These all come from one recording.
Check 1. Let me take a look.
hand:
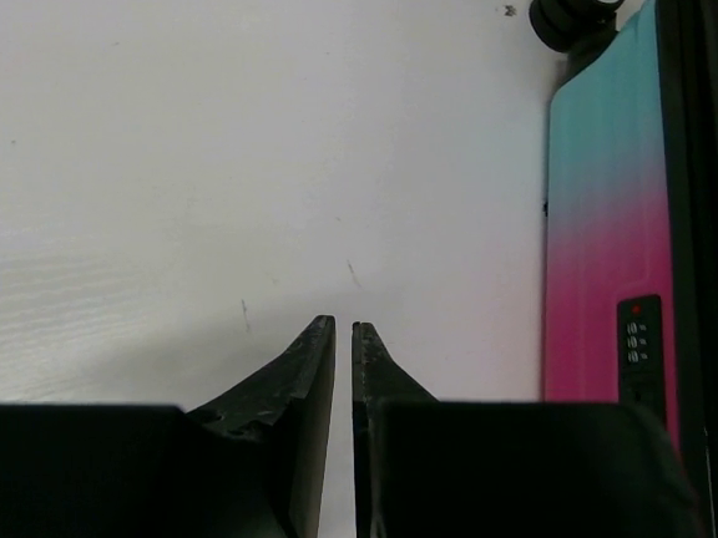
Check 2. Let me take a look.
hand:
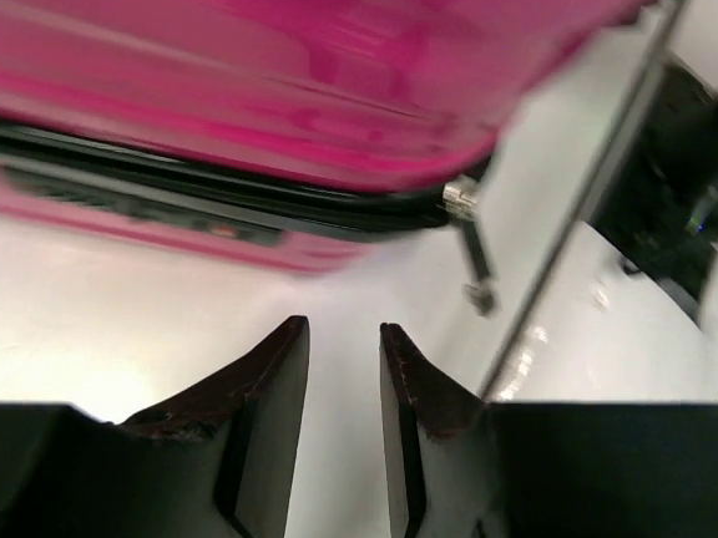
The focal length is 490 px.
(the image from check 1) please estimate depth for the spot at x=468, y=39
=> 35 cm
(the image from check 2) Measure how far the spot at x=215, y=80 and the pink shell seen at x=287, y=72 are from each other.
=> 2 cm
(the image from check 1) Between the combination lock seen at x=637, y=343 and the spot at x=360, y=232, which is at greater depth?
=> the spot at x=360, y=232
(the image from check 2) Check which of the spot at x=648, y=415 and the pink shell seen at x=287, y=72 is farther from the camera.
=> the pink shell seen at x=287, y=72
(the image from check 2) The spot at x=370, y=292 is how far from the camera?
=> 29 cm
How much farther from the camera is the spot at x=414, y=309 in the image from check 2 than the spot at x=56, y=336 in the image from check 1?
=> 9 cm
